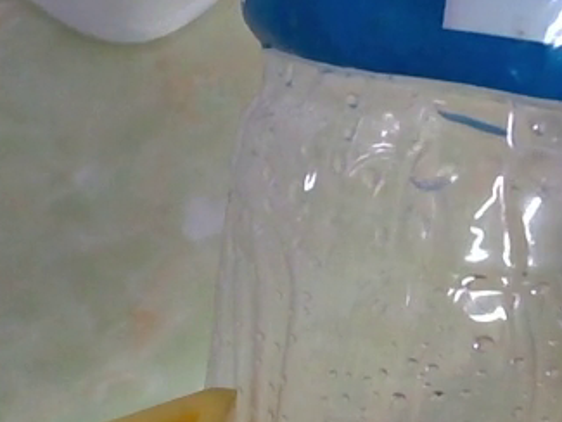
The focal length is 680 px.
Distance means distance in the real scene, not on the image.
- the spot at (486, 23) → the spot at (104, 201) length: 22 cm
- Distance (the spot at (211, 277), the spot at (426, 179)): 19 cm
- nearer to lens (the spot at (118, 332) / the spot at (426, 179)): The spot at (426, 179)
